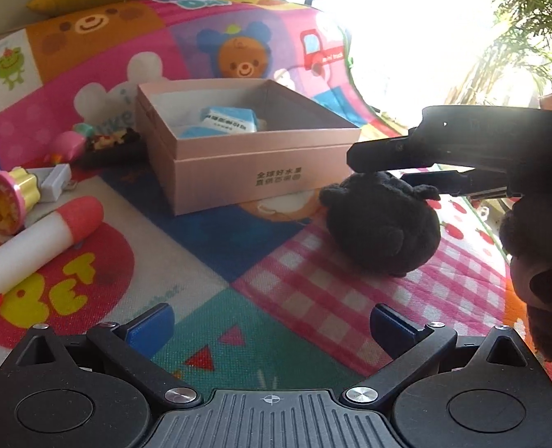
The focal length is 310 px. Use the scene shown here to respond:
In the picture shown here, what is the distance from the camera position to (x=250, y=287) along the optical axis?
201 mm

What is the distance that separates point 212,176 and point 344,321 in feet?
0.49

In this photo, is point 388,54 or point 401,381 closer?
point 401,381

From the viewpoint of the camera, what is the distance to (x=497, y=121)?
0.09 metres

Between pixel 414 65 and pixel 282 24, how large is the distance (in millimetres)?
1825

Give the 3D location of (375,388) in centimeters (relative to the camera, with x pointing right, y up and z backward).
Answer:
(2.4, -3.9, -6.3)

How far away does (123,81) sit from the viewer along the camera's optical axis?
0.34 metres

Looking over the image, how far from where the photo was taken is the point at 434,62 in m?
1.60

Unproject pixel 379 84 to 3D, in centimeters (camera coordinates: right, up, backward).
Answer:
(81.7, 110.9, -216.4)

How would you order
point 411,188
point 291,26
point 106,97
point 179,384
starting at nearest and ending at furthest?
point 179,384
point 411,188
point 106,97
point 291,26

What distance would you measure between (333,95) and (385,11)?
6.896ft

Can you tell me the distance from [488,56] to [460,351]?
187.2 centimetres

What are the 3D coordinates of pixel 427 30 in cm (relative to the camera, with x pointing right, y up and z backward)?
(103.7, 132.3, -160.0)

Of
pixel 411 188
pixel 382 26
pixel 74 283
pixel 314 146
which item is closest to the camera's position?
pixel 74 283

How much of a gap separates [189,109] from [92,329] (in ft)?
1.15

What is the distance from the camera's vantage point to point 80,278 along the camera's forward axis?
177 millimetres

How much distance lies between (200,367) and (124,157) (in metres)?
0.24

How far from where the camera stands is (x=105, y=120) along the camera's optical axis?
0.34 meters

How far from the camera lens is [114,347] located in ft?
0.25

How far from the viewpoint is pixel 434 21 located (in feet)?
5.01

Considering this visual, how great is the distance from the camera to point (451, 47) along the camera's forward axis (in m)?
1.45

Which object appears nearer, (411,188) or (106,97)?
(411,188)

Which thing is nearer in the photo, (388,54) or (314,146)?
(314,146)
